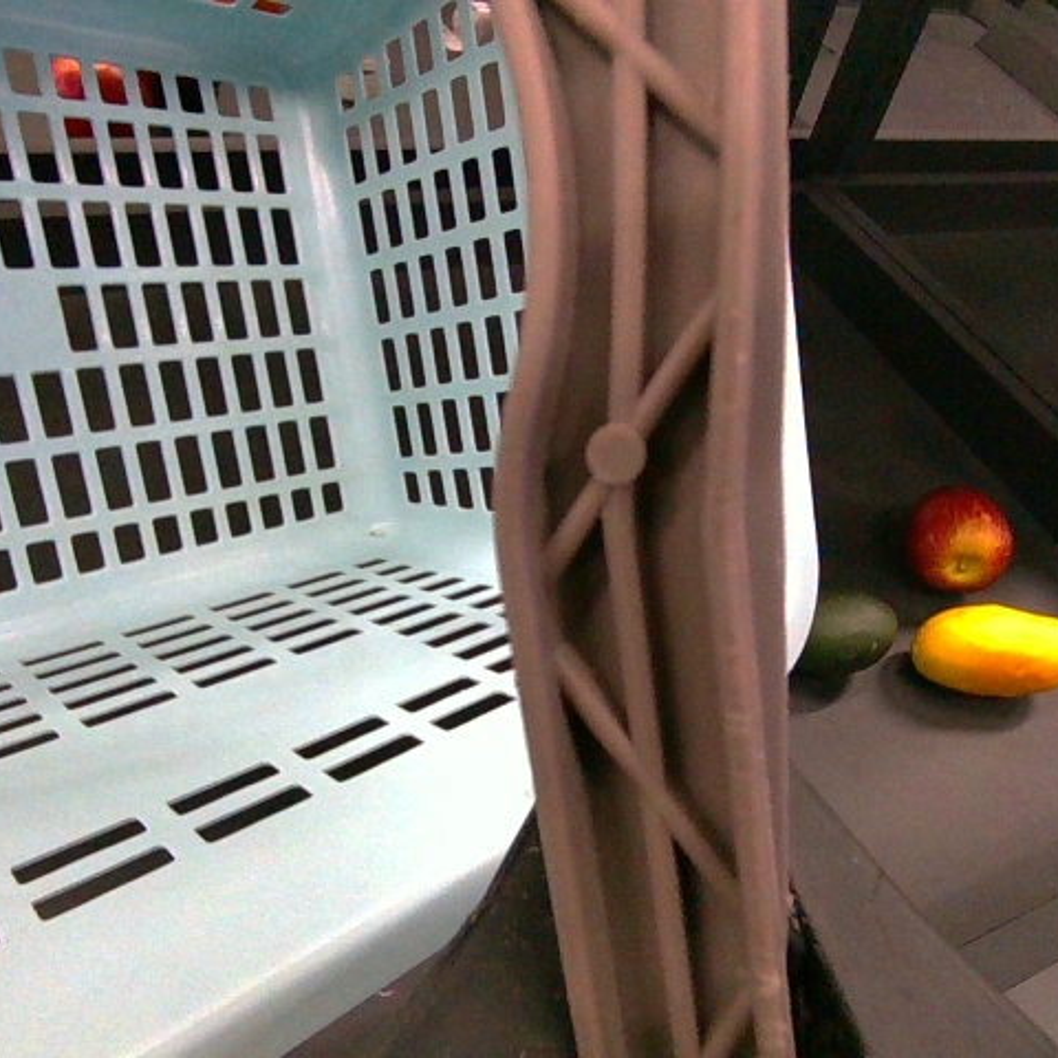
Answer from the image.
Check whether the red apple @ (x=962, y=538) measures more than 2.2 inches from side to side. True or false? True
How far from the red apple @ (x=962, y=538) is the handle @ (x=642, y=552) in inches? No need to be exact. Approximately 27 inches
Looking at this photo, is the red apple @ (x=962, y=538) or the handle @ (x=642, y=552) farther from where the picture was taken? The red apple
